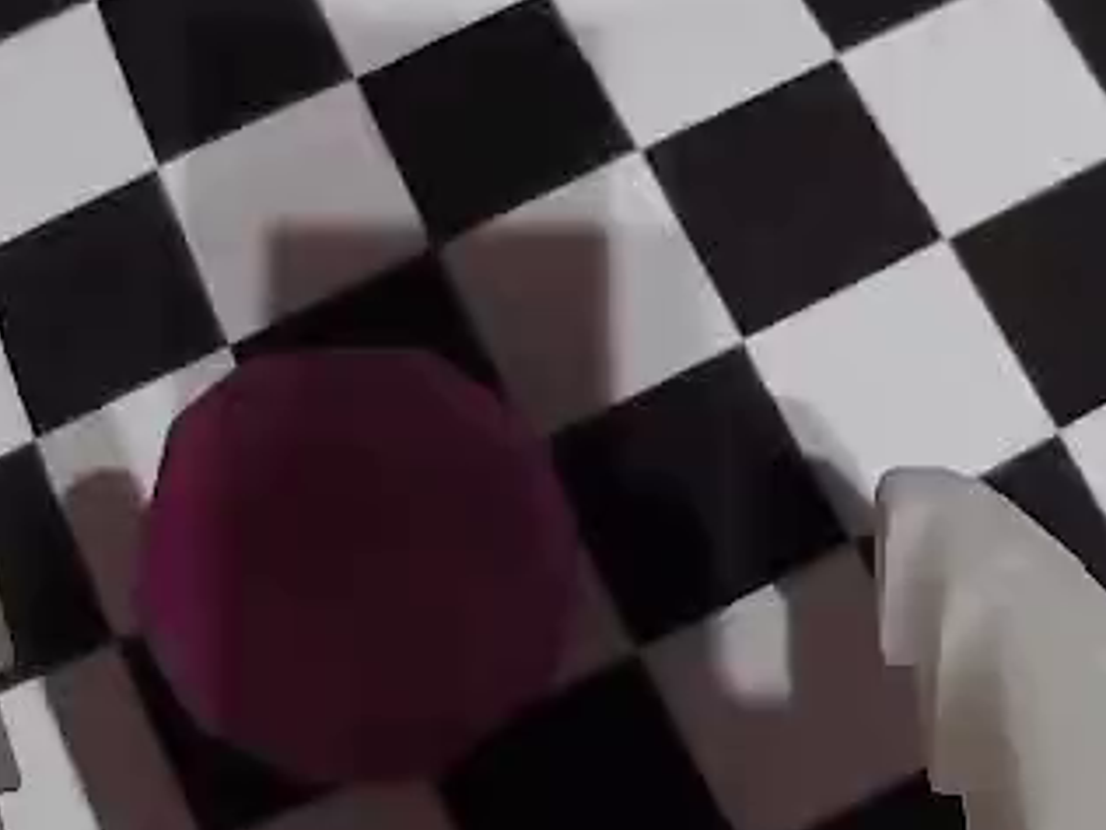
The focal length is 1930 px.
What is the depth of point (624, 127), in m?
0.175
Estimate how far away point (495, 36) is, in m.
0.179
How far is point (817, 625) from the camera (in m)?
0.157
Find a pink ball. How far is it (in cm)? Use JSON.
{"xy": [362, 562], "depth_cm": 13.2}
